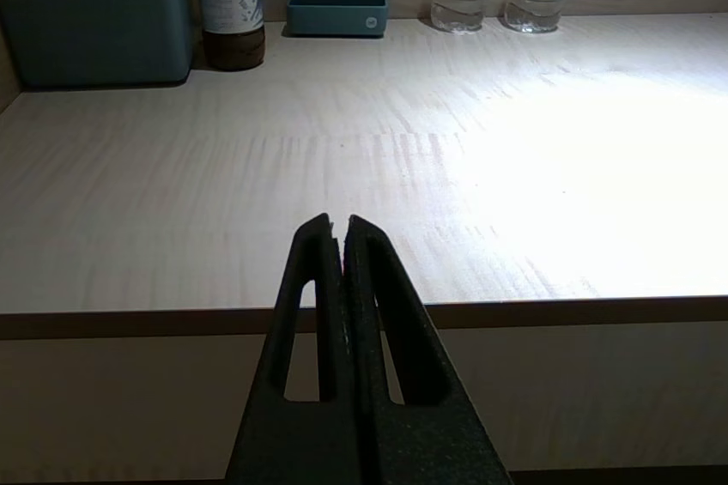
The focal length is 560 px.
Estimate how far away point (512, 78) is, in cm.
50.5
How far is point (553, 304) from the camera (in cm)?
28.1
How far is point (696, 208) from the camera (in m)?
0.34
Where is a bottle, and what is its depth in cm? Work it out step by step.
Position in the image: (235, 9)
Endpoints: (201, 6), (261, 0)
Apparent size = sqrt((261 - 201)**2 + (6 - 0)**2) = 60 px
True size ~ 5.4 cm
Distance from the camera = focal length * true size / apparent size = 560 * 5.4 / 60 = 50.4 cm
